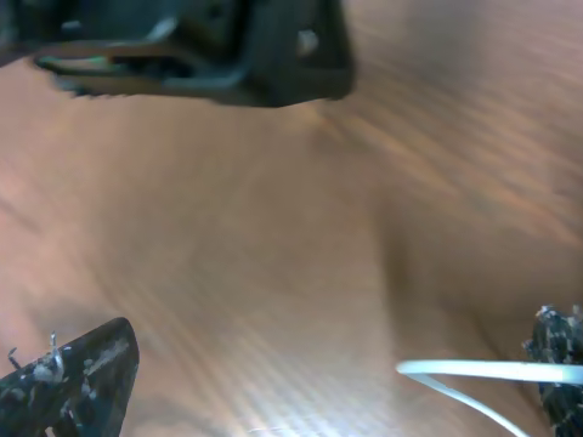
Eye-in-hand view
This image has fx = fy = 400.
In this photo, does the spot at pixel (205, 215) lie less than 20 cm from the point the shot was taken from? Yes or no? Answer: no
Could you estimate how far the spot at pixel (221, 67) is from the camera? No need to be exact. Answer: around 9 cm
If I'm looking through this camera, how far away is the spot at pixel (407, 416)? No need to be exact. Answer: around 19 cm
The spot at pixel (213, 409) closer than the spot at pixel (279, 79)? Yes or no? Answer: no
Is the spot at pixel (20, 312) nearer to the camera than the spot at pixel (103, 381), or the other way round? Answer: the spot at pixel (103, 381)
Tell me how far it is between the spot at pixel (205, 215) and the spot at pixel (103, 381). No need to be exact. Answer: around 20 cm
